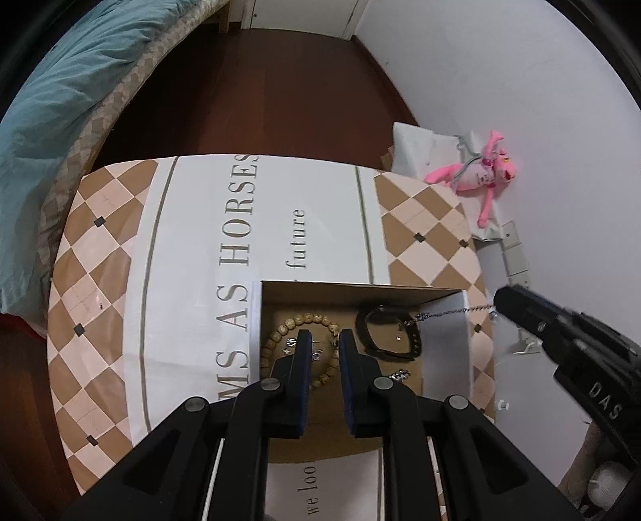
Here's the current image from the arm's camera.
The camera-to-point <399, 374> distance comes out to 8.7 inches.
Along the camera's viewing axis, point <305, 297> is 7.6 inches out.
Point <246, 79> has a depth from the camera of 36.1 inches.
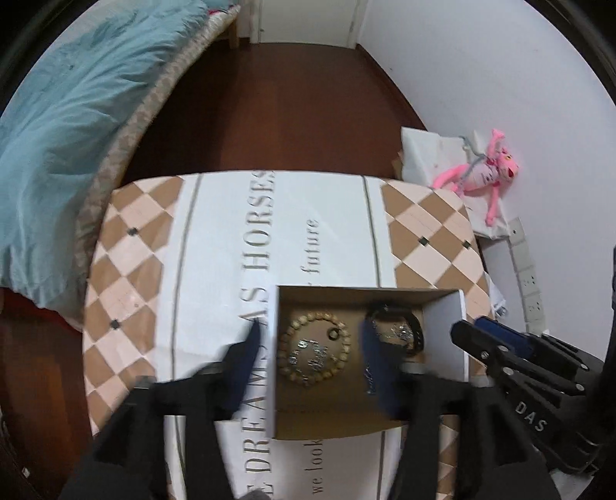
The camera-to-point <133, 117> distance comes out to 12.7 inches.
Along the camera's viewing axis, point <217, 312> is 8.9 inches out.
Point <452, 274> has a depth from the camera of 10.9 inches.
